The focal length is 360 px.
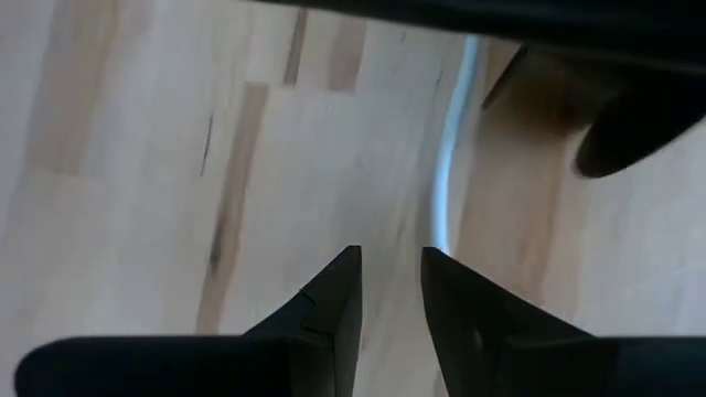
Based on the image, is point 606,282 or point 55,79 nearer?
point 606,282

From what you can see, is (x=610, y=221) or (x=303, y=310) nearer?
(x=303, y=310)

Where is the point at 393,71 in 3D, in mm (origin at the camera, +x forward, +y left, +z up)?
(127, -12, 46)

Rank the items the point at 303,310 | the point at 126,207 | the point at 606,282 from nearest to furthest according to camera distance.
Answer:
1. the point at 303,310
2. the point at 606,282
3. the point at 126,207

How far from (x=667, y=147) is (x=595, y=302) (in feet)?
0.181

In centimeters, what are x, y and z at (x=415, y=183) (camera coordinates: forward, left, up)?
(12.3, -1.9, 0.5)

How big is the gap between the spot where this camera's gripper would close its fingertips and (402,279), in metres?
0.015

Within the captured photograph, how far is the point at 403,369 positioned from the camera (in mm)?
118

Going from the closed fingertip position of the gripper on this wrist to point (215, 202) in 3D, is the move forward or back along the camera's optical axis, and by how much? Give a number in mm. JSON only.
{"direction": "forward", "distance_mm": 22}

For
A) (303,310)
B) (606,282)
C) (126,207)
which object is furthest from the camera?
(126,207)

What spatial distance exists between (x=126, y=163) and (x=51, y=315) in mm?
65

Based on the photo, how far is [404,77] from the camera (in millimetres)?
126

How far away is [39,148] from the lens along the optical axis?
14.2 centimetres

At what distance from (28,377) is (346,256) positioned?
0.068 m

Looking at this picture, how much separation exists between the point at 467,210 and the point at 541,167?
0.028m

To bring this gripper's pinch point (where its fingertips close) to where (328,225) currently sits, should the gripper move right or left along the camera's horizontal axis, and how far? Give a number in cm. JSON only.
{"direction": "left", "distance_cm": 2.2}

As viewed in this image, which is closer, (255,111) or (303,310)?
(303,310)

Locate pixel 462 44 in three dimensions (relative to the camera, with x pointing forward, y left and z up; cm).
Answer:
(12.5, -3.6, 5.4)

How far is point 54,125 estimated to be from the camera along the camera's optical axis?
142mm

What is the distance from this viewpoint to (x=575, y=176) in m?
0.116

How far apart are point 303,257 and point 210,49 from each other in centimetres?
8.8

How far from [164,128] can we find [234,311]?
0.243ft

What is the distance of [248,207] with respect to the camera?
12.9 cm

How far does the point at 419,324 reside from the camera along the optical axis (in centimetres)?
11.9

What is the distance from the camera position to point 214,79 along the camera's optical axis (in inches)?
5.32

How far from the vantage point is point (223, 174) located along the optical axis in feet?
0.431

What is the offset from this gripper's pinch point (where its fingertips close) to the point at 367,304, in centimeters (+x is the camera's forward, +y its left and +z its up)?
(1.2, 0.8, -1.7)
